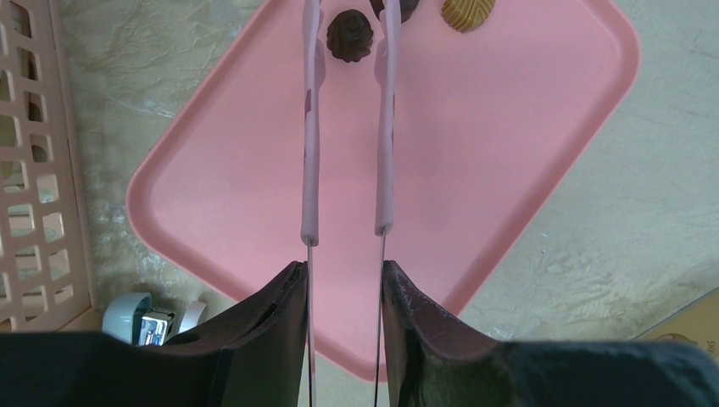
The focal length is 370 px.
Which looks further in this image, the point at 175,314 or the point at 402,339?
the point at 175,314

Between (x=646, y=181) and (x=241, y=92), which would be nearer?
(x=241, y=92)

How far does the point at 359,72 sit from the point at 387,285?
159mm

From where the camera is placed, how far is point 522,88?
0.819 feet

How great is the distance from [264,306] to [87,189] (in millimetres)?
188

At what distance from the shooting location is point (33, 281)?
6.83 inches

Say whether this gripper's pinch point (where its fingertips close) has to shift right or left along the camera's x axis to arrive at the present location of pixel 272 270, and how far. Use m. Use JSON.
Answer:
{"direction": "left", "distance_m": 0.053}

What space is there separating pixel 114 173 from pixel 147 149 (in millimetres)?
24

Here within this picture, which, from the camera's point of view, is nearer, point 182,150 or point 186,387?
point 186,387

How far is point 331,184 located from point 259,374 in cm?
17.1

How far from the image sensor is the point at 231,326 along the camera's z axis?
79 mm

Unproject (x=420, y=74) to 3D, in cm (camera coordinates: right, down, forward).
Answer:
(3.6, -8.6, 23.6)

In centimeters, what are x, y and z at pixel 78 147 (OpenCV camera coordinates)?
(-16.7, -3.5, 21.0)

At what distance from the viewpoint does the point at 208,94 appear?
0.697ft

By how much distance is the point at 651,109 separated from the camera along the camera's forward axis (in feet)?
0.89

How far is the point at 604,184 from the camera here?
0.899 ft

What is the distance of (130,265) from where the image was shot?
224 mm

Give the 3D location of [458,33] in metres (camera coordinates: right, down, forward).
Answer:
(0.061, -0.113, 0.237)

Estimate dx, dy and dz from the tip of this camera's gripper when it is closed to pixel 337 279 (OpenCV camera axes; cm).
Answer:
(-1.1, 2.4, 9.8)

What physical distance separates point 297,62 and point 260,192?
0.08m

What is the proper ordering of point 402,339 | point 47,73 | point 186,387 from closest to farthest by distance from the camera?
point 186,387
point 402,339
point 47,73

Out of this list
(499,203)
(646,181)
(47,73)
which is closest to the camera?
(47,73)

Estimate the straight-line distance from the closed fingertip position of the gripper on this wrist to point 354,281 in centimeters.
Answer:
10.4

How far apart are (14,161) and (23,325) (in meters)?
0.08

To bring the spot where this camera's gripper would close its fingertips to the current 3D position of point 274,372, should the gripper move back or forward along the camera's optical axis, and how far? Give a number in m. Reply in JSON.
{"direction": "back", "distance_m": 0.064}

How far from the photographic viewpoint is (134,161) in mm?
217

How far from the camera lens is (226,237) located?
23.0 cm
